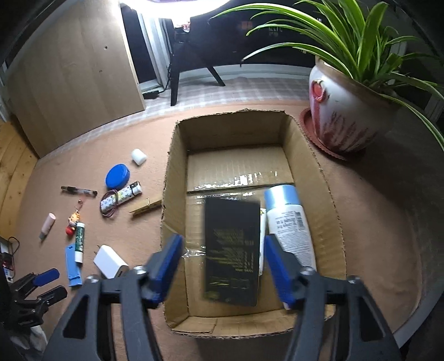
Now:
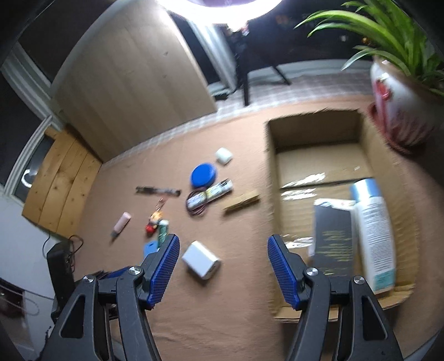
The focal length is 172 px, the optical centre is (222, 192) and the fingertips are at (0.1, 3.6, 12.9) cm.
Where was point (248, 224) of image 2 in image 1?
[152, 229]
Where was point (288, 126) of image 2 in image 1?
[202, 127]
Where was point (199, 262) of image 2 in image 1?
[107, 266]
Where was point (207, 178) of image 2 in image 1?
[120, 179]
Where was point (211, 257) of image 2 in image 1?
[118, 262]
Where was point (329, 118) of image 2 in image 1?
[249, 119]
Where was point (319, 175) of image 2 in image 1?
[233, 179]
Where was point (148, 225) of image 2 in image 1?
[68, 227]
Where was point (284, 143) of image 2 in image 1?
[199, 145]
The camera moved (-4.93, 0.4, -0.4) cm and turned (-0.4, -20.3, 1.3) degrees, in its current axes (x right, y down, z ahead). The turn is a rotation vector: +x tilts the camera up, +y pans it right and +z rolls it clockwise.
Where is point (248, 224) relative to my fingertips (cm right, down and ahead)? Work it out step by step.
Same point in image 1: (152, 229)
Lens distortion: too large to triangulate
Depth ≈ 24.5 cm
Right of the camera = (x − centre x) × depth ÷ focal length = (248 − 222) × 24.5 ÷ 172 = 3.7 cm
Down from the camera = (y − centre y) × depth ÷ focal length = (224 − 192) × 24.5 ÷ 172 = 4.6 cm
From the fingertips = (right, down, depth) − fingertips = (3.7, 4.6, 24.5) − (0.1, 3.6, 12.9) = (3.6, 1.0, 11.6) cm
Between the fingers? no
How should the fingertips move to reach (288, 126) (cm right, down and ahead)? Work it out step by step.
Same point in image 1: (202, 127)
Lens distortion: too large to triangulate
Depth ≈ 23.8 cm
Right of the camera ≈ 10.1 cm
Down from the camera ≈ -10.2 cm
From the fingertips = (right, down, depth) − fingertips = (10.1, -10.2, 23.8) − (0.1, 3.6, 12.9) = (10.0, -13.8, 10.9) cm
Between the fingers? no
